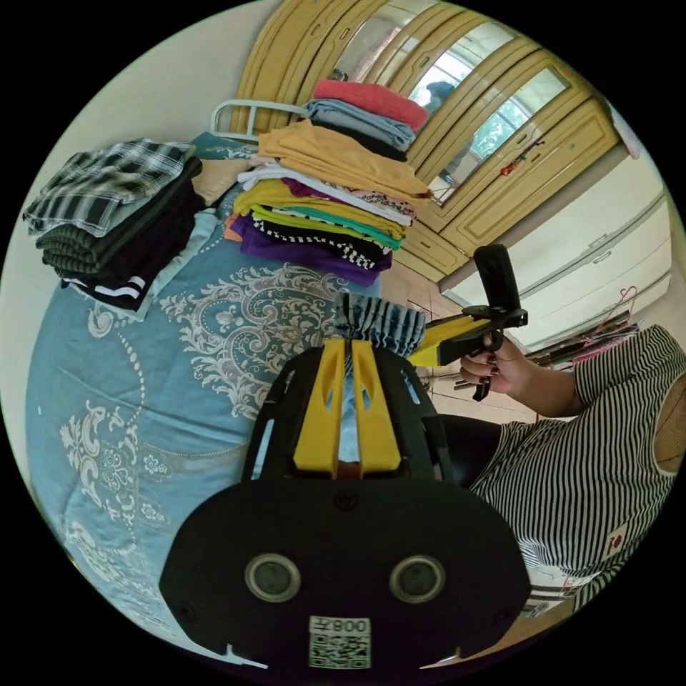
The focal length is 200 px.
viewer distance to point (331,320): 564 mm
point (311,493) camera range: 48 mm
nearer of point (439,276) and point (305,346): point (305,346)
lens-to-point (210,441) distance: 359 mm
